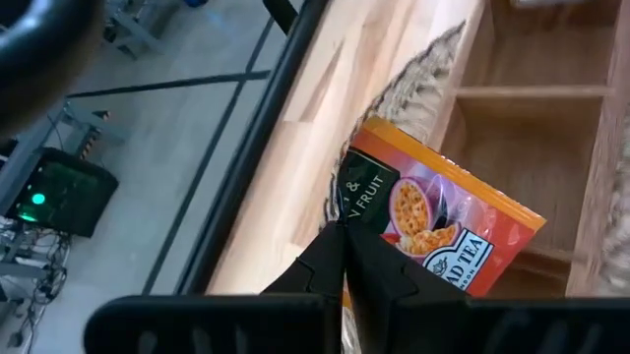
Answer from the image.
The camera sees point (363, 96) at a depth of 0.29 m.
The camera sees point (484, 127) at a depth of 0.19 m.
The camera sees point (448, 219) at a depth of 0.11 m.
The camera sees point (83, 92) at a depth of 3.47 m.
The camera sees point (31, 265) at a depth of 2.21 m.
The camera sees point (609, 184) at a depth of 0.13 m.
